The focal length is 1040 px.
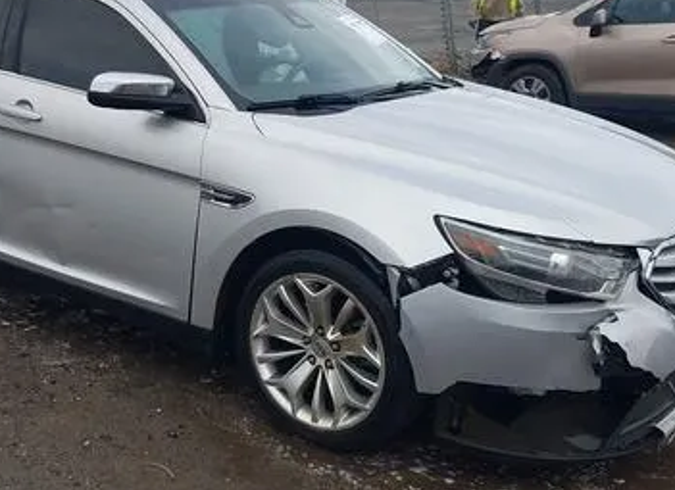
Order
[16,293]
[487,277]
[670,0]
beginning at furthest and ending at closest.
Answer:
[670,0] → [16,293] → [487,277]

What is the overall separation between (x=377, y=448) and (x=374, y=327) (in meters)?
0.48

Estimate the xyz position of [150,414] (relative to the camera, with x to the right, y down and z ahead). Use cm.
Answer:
(-72, 66, 402)

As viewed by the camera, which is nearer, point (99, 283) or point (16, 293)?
point (99, 283)

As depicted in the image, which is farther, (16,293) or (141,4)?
(16,293)

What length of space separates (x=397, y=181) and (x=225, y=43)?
46.0 inches

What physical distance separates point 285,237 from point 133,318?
84 cm

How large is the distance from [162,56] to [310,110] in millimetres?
632

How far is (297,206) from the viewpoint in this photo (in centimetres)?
361

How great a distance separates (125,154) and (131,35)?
1.78 feet

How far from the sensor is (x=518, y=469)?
12.4 feet

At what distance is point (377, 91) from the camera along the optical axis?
14.9ft

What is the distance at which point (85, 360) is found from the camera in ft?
14.6

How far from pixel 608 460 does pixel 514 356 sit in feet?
2.26

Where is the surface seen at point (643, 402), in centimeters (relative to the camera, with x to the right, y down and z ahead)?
(99, 51, 351)

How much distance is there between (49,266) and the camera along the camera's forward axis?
4327mm

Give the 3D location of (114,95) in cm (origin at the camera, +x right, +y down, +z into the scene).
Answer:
(-83, -56, 382)

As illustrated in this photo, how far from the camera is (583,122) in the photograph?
4.60 metres

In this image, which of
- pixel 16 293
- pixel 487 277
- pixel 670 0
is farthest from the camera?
pixel 670 0

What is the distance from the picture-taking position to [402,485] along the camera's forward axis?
3613 millimetres

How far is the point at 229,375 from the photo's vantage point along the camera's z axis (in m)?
4.40

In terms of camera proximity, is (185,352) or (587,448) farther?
(185,352)

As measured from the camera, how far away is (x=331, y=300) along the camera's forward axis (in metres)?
3.65
